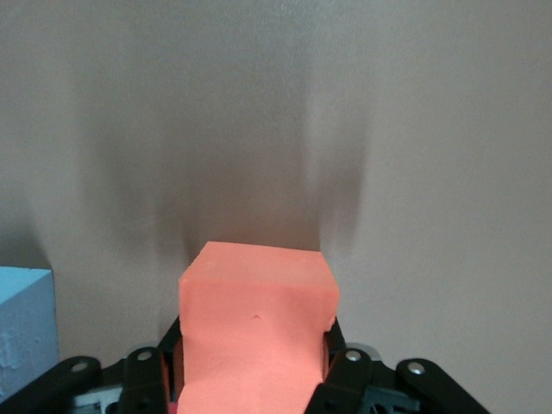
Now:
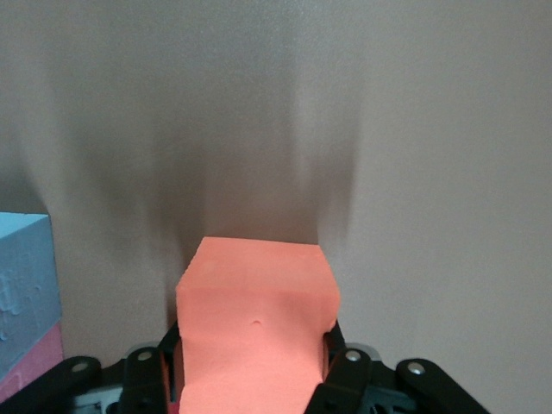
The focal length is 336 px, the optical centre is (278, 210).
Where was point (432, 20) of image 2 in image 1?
[409, 100]
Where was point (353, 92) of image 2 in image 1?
[336, 164]
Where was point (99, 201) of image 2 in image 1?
[98, 258]
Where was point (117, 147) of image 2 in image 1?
[117, 211]
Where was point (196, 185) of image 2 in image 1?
[188, 245]
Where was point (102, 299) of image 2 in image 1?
[98, 348]
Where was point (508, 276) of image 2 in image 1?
[488, 333]
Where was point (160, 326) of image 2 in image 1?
hidden
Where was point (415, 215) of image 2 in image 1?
[396, 275]
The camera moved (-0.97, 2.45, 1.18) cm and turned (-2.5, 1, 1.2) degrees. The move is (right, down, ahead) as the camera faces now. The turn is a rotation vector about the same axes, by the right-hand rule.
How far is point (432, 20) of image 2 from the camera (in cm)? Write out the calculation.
Same point in image 1: (409, 100)
Lens distortion: small
Corrected for the turn = (409, 100) rotated by (2.5, -1, -1.2) degrees = (402, 82)
Disparity in y = 82 - 20 = 62 px
Pixels from centre = 82 - 210 = -128 px
Depth = (focal length * move down - pixels from centre * move ahead) / disparity = (336 * 2.45 - (-128) * 1.18) / 62 = (823.2 - (-151.04)) / 62 = 974.24 / 62 = 15.7 cm
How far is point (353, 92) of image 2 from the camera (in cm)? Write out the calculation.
Same point in image 1: (336, 164)
Lens distortion: small
Corrected for the turn = (336, 164) rotated by (2.5, -1, -1.2) degrees = (329, 148)
Disparity in y = 148 - 92 = 56 px
Pixels from centre = 148 - 210 = -62 px
Depth = (focal length * move down - pixels from centre * move ahead) / disparity = (336 * 2.45 - (-62) * 1.18) / 56 = (823.2 - (-73.16)) / 56 = 896.36 / 56 = 16.0 cm
